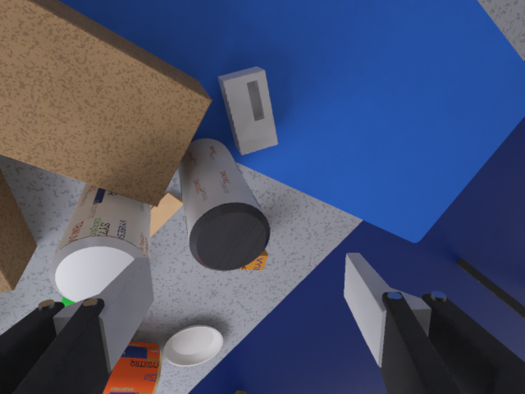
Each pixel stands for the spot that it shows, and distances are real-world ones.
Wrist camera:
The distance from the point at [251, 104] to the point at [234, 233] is 13.6 centimeters.
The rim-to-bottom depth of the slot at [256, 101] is 1.0 centimeters.
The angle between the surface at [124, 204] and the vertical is 0 degrees.
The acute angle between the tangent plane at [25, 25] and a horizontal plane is 0 degrees.
